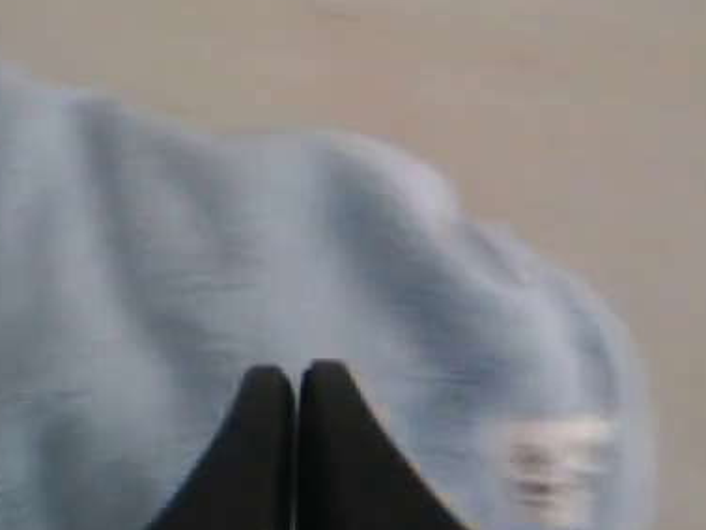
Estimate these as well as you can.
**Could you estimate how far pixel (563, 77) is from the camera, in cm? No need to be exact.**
28

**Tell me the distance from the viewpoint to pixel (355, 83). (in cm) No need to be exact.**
27

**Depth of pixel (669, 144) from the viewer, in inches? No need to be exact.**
11

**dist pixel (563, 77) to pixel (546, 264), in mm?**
59

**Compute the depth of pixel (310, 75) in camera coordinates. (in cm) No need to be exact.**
27

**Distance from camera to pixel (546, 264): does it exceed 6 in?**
yes

